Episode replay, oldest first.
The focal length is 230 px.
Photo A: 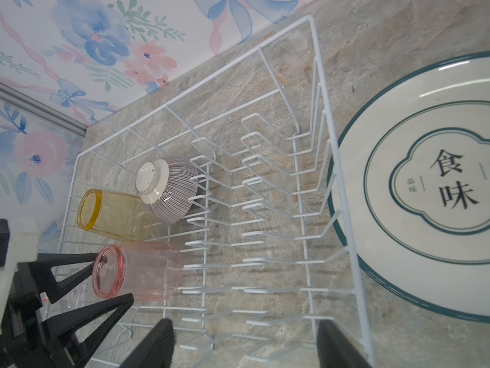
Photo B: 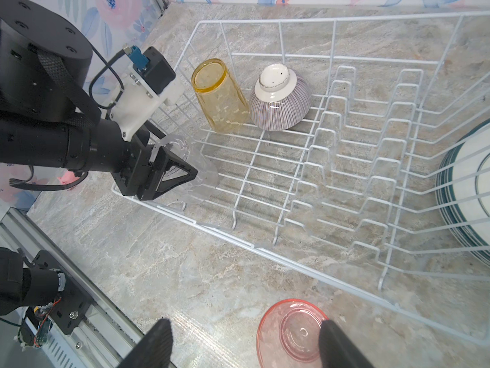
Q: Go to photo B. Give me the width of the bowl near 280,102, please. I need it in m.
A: 0.096 m
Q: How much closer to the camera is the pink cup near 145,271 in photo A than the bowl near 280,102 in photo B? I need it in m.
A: 0.061 m
